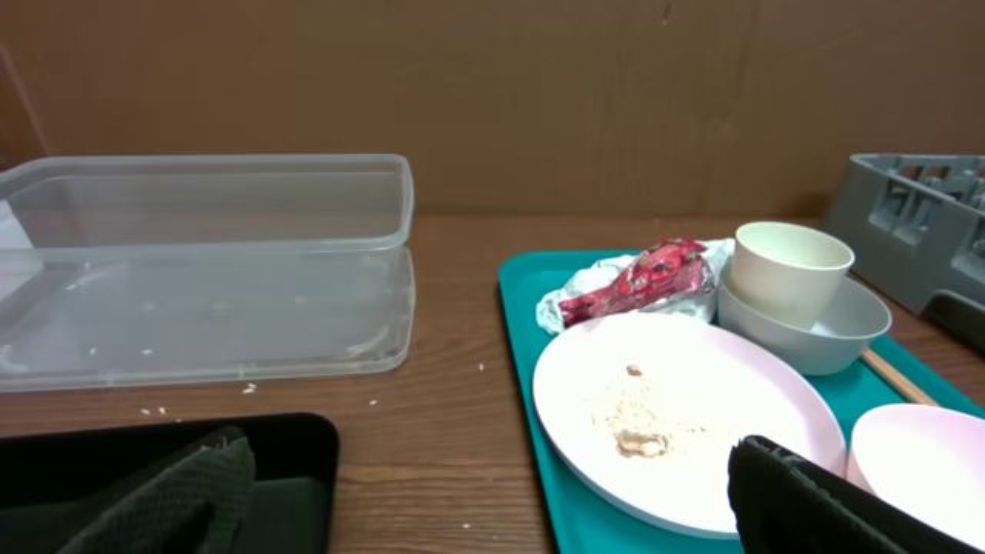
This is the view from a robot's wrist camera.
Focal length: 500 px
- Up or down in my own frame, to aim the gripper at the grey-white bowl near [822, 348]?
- Shift down.
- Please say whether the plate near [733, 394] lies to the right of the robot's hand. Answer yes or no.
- Yes.
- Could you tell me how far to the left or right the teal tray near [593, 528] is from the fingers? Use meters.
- Best guess: 0.053 m right.
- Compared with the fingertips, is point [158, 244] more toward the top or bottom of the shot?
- Point [158, 244] is nearer the top of the shot than the fingertips.
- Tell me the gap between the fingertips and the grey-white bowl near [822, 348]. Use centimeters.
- I'd put it at 34.7 cm.
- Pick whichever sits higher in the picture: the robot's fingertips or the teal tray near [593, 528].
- The robot's fingertips are higher in the picture.
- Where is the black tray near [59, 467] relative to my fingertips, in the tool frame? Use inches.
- Go 8.7 in left, 4.9 in down and 4.4 in forward.
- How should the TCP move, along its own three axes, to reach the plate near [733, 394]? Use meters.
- The hand-frame displacement from the fingertips to the plate near [733, 394] is 0.166 m right, 0.152 m down and 0.204 m forward.
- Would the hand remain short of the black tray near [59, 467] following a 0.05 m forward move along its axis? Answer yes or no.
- Yes.
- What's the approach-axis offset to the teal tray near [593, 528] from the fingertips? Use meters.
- 0.107 m from the fingertips.
